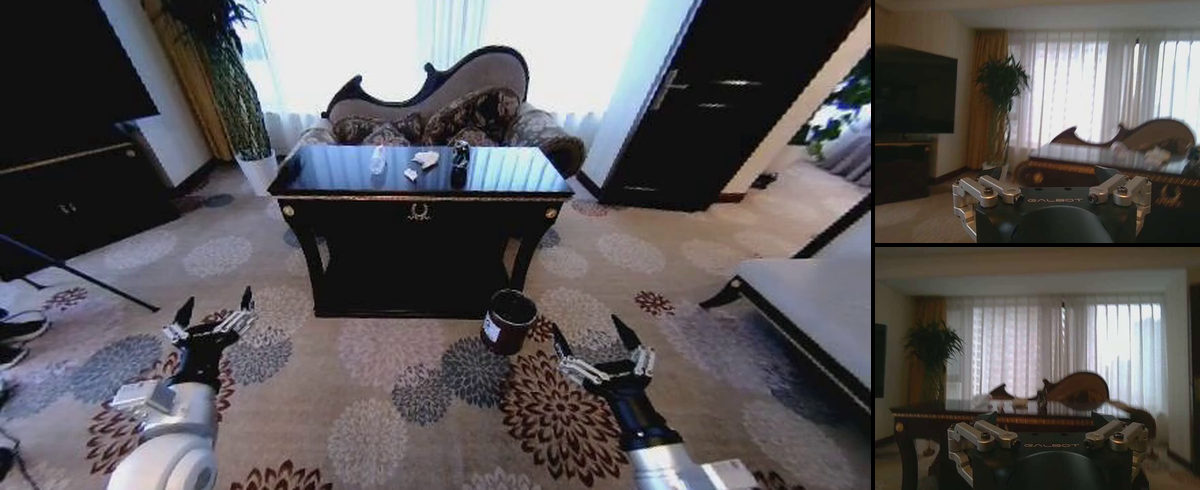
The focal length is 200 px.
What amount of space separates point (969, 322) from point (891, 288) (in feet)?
3.792

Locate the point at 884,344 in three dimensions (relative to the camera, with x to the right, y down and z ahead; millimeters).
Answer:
(-1908, -321, 2496)

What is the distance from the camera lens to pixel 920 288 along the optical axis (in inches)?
112.10

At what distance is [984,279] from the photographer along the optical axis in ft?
8.364

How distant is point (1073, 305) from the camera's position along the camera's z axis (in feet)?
10.555

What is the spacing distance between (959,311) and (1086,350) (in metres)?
2.244

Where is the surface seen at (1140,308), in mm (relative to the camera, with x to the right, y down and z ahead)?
(1660, -968, 3108)

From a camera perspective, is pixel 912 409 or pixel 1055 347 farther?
pixel 1055 347

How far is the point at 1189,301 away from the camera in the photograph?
2078 mm

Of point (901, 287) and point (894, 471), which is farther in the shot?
point (901, 287)

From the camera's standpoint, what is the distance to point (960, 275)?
2.438 meters

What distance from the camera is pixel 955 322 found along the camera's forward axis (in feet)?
11.136

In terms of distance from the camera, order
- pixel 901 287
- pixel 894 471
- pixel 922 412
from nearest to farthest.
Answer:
1. pixel 922 412
2. pixel 894 471
3. pixel 901 287

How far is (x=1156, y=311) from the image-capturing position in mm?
3073

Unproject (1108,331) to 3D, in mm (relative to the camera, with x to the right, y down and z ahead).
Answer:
(1162, -603, 3142)

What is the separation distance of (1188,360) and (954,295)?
3.290 m

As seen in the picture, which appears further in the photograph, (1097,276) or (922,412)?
(1097,276)

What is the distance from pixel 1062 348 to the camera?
125.50 inches

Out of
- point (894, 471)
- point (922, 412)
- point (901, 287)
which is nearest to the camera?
point (922, 412)

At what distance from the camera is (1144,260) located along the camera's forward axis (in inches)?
87.25

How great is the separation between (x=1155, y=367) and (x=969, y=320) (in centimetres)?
307.6

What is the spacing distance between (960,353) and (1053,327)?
5.281ft

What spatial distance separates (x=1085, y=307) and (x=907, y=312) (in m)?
2.845
